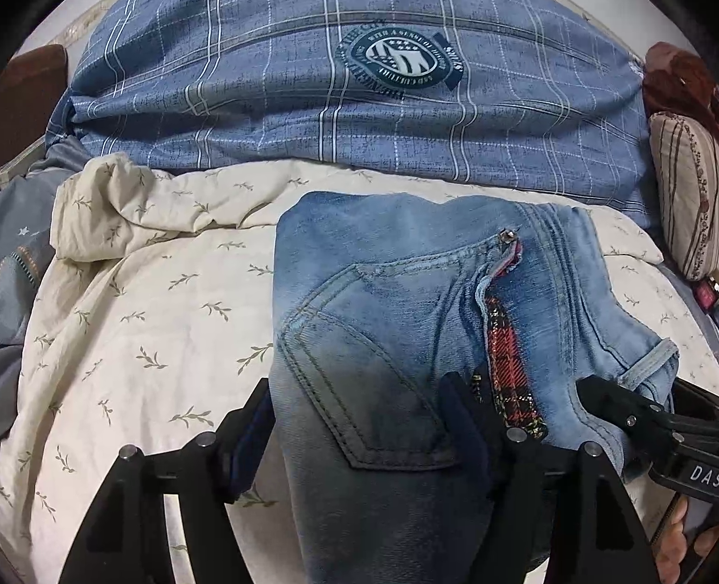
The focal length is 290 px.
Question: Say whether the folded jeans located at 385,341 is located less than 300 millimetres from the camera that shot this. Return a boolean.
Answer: True

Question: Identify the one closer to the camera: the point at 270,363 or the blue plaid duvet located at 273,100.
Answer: The point at 270,363.

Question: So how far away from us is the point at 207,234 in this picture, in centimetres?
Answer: Approximately 24 centimetres.

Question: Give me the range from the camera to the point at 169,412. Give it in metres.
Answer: Approximately 0.12 metres.

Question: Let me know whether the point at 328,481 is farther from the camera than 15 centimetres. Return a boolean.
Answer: False

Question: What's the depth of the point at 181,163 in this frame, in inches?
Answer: Approximately 11 inches.

